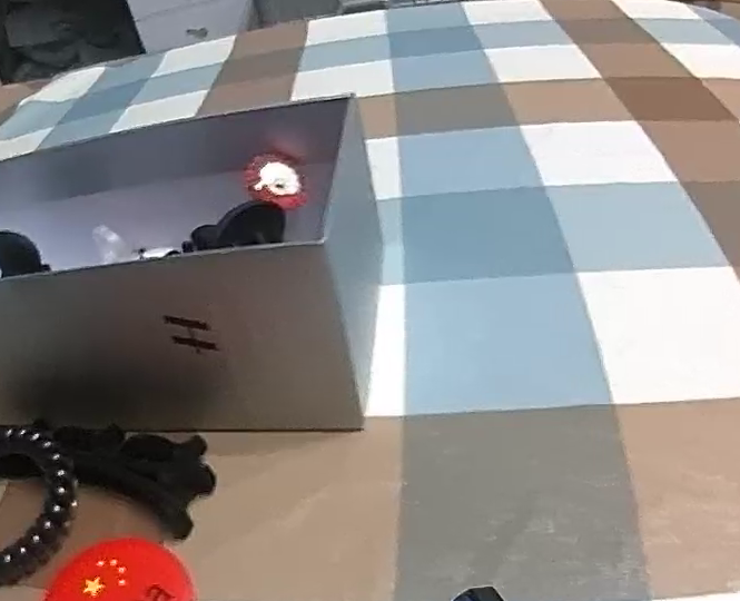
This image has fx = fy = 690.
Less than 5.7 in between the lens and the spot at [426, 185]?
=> no
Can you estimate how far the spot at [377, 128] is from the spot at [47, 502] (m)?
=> About 0.259 m.
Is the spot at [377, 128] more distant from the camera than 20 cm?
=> yes
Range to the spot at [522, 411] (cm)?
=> I'd estimate 19.7 cm.
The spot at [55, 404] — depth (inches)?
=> That's 8.0 in.
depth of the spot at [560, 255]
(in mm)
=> The spot at [560, 255] sits about 253 mm away.
